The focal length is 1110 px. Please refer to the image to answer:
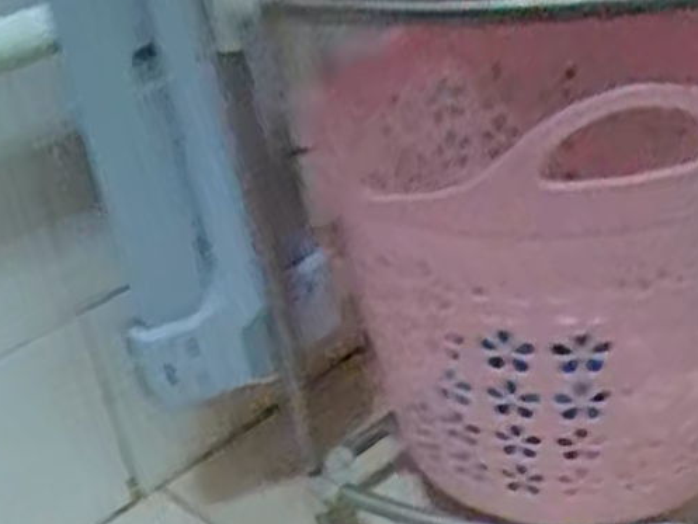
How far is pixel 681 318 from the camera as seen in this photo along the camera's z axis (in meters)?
0.65

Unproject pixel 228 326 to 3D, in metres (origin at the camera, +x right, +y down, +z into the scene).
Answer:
(-0.087, 0.047, 0.801)

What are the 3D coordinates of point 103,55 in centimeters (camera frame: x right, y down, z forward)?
(-16.0, -13.4, 73.2)

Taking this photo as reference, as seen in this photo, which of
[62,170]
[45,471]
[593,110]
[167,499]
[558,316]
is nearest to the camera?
[593,110]

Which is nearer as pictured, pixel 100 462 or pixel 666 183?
pixel 666 183

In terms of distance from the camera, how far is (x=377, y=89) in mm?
807

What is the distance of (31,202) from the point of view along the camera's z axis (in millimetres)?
819

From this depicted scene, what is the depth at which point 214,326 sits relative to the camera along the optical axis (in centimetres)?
79.2

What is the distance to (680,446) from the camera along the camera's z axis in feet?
2.35

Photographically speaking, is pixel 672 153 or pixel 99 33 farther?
pixel 99 33

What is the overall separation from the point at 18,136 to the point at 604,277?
16.25 inches

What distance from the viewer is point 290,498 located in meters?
0.91

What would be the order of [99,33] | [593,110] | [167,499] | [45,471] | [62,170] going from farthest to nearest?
1. [167,499]
2. [45,471]
3. [62,170]
4. [99,33]
5. [593,110]

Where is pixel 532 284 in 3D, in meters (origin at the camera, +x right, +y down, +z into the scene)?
(0.103, 0.013, 0.618)

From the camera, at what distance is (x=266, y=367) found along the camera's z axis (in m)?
0.85

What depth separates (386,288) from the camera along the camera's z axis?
69.1 cm

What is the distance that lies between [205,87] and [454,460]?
31.4 cm

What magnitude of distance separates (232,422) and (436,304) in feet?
1.24

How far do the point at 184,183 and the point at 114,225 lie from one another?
0.216 feet

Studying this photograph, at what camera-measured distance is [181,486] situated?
99.9 cm

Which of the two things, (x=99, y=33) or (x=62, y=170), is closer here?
(x=99, y=33)

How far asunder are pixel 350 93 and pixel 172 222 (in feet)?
0.59

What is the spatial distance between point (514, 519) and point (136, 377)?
0.29 meters
